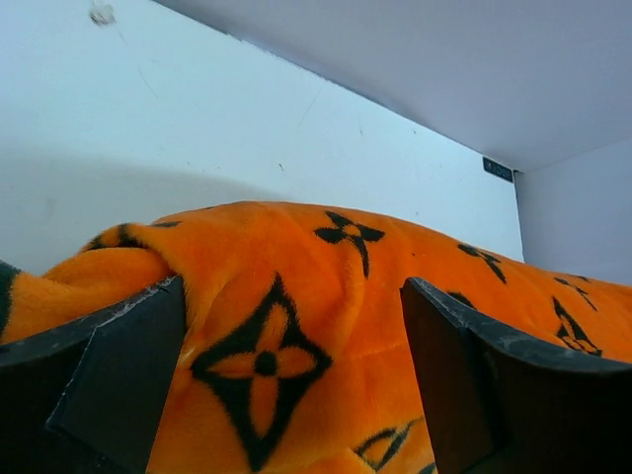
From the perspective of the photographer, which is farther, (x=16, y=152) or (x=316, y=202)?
(x=316, y=202)

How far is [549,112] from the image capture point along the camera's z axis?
0.660 m

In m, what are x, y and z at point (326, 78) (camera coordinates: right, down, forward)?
(0.028, -0.250, 0.596)

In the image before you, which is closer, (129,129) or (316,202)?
(129,129)

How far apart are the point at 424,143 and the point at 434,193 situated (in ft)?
0.306

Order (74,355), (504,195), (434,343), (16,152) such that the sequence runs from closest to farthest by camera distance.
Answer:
(74,355) → (434,343) → (16,152) → (504,195)

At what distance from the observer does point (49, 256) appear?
359mm

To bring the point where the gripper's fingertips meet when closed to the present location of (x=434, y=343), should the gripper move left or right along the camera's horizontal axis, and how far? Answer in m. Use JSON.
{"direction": "right", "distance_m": 0.042}

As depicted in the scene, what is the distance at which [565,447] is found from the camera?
59 mm

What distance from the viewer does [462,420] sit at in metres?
0.091

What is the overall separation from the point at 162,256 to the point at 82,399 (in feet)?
0.246

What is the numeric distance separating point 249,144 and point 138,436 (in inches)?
17.00

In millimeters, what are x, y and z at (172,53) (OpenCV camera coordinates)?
(-165, -227, 467)

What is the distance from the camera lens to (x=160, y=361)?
0.123m

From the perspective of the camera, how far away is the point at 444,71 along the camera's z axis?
57.1cm

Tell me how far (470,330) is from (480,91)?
629 mm

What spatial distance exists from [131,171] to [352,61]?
344 millimetres

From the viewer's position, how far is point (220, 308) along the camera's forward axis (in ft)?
0.511

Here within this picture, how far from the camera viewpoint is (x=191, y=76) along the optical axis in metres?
0.474

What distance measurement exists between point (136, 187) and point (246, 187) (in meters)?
0.128

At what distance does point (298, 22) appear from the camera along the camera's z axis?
1.618 feet

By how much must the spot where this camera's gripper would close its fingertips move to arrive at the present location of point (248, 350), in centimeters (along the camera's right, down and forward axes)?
(-1.9, 2.8, 0.8)

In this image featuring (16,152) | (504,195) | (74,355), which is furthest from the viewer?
(504,195)

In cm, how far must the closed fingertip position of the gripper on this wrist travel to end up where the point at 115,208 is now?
32.0

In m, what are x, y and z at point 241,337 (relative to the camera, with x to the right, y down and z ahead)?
(-0.027, 0.039, 0.158)

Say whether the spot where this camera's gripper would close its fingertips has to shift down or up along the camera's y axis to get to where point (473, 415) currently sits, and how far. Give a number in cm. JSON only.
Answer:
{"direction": "down", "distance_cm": 2.2}
